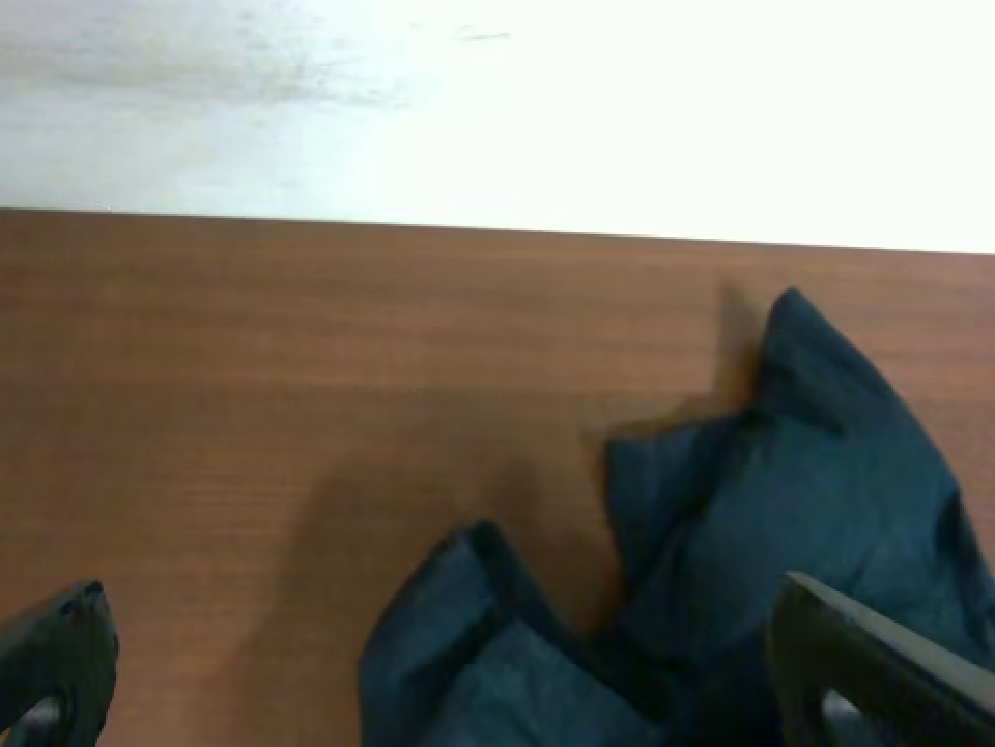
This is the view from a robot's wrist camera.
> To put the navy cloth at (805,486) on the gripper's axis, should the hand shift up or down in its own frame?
down
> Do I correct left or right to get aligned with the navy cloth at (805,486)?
right
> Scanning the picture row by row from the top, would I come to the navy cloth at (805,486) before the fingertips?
yes
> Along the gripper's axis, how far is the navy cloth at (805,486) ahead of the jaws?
28.3 cm
